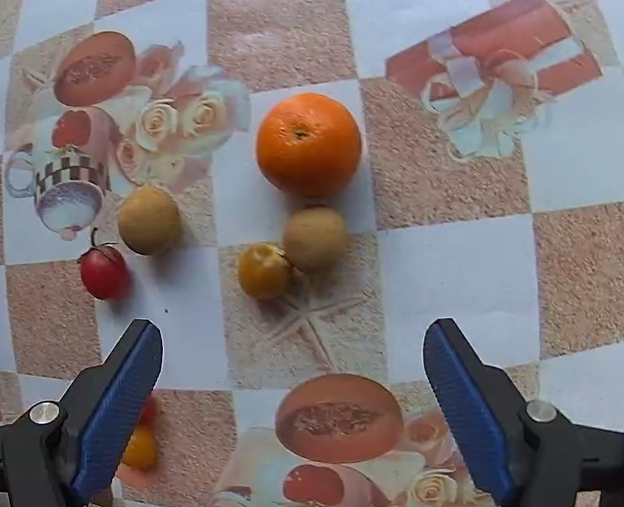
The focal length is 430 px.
Estimate how far from the lens the spot at [355, 290] is. Use centimetres. Roughly is fine. Format: JSON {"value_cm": 17}
Is it more than 8.2 centimeters from the camera to the spot at [60, 368]? Format: JSON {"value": true}
Can you estimate how far the spot at [60, 368] is from the spot at [551, 50] (centimetres)? Roughly is fine. Format: JSON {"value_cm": 29}
How long would a straight line from the spot at [267, 157] to the spot at [183, 76] be (centimetres)? Roughly is fine. Format: JSON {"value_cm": 7}
